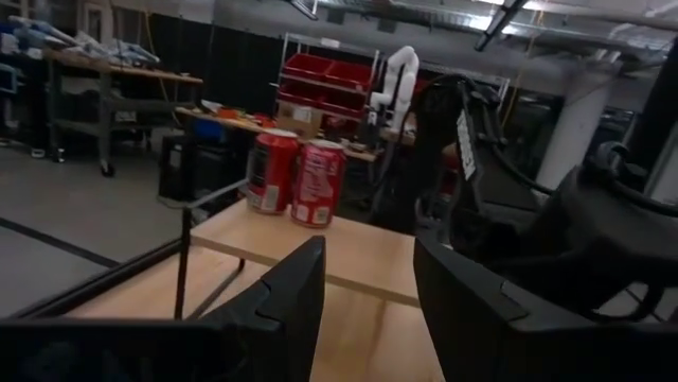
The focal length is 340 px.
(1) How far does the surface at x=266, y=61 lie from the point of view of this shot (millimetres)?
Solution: 4460 millimetres or so.
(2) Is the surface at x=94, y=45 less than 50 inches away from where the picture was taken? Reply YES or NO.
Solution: NO.
